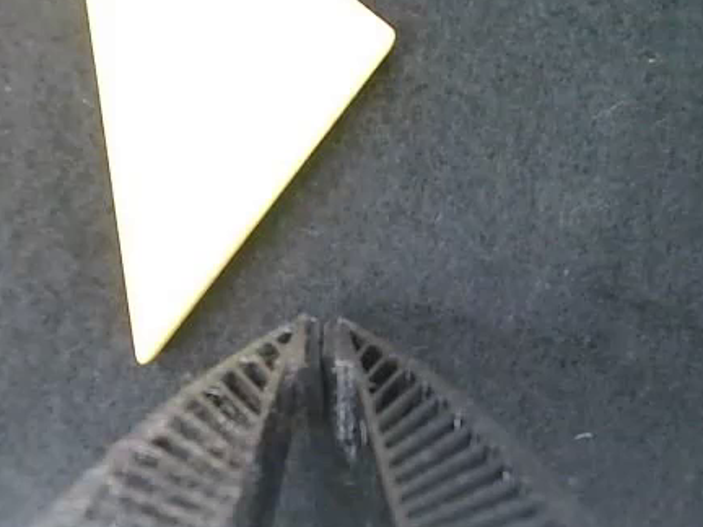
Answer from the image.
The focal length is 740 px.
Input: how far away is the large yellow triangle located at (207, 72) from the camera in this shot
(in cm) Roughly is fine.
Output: 15 centimeters
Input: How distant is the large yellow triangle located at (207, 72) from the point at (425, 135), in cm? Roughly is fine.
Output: 5 centimeters
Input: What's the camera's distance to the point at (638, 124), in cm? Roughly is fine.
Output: 15 centimeters
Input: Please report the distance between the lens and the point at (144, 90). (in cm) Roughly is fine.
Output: 15 centimeters
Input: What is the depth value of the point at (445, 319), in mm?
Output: 151 millimeters
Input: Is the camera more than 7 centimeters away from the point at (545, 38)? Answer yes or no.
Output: Yes
